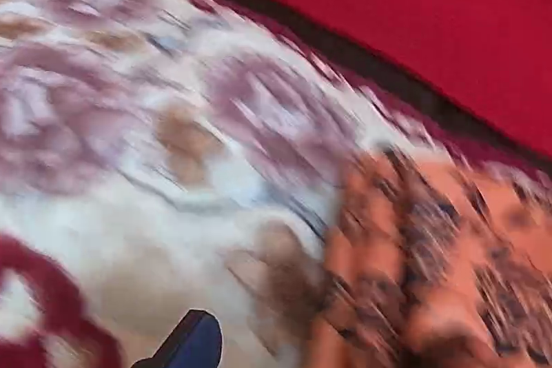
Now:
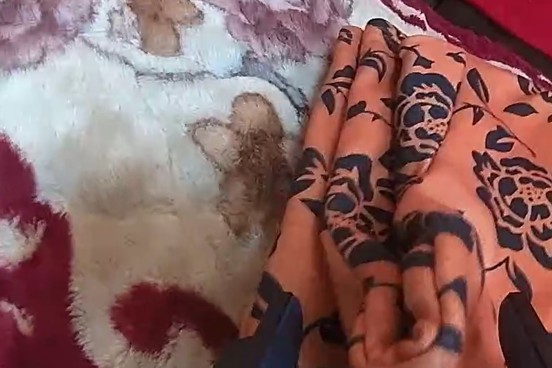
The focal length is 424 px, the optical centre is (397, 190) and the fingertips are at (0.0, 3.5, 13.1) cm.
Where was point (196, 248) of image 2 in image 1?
out of view
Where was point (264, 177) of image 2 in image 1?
[294, 302]
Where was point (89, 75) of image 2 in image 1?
[126, 205]
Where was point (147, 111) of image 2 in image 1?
[181, 241]
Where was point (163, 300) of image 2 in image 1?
out of view
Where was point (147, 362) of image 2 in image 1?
out of view
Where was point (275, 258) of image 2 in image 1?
out of view
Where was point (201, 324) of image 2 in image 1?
out of view
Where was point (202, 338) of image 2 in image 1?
out of view
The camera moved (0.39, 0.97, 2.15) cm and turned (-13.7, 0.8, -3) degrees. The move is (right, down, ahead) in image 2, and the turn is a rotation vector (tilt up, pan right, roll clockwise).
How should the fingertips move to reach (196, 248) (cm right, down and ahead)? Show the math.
In image 1: out of view, so can't triangulate
Estimated depth ~ 15.1 cm
Right of the camera ~ -7.8 cm
Down from the camera ~ 2.2 cm
Offset = (right, down, depth) - fingertips = (-7.8, 2.2, 15.1) - (0.0, 3.5, 13.1) = (-7.8, -1.3, 2.0) cm
Between the fingers? no
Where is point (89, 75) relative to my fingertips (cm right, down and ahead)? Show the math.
In image 1: (126, 205)
Lens distortion: too large to triangulate
Estimated depth ~ 14.0 cm
Right of the camera ~ -13.1 cm
Down from the camera ~ -4.9 cm
Offset = (right, down, depth) - fingertips = (-13.1, -4.9, 14.0) - (0.0, 3.5, 13.1) = (-13.1, -8.4, 0.9) cm
Between the fingers? no
